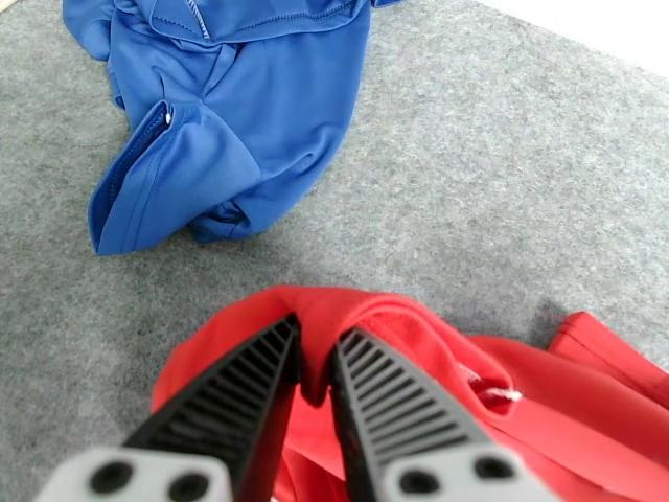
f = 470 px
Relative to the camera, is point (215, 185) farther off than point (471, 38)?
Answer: nope
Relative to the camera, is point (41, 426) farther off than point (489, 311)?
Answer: nope
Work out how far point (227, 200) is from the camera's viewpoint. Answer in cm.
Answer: Close to 28.2 centimeters.
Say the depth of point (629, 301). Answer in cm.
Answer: I'd estimate 31.1 centimeters.
